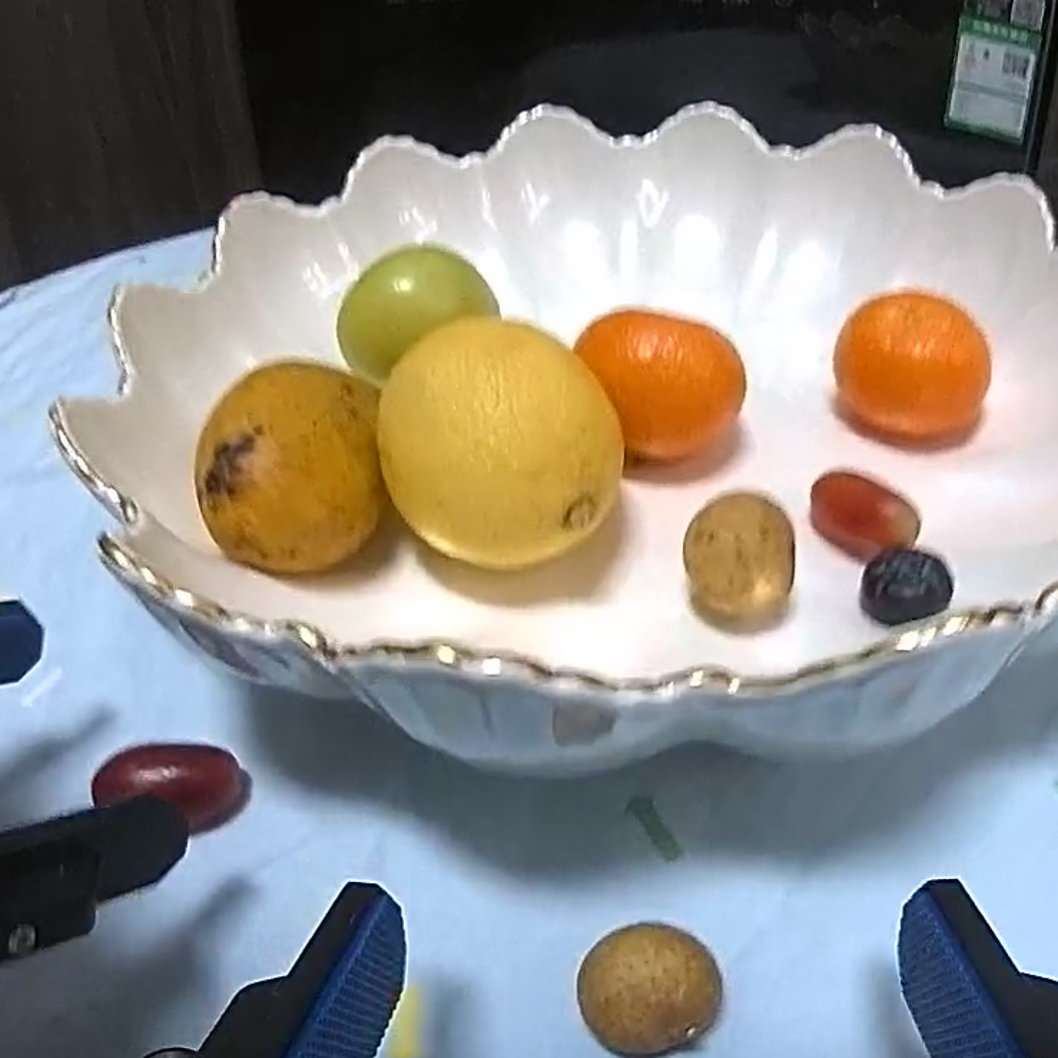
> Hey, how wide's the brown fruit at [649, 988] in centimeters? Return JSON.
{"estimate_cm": 2.2}
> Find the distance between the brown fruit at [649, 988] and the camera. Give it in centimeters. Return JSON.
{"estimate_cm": 12.9}
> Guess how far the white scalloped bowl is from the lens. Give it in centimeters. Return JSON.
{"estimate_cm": 21.5}
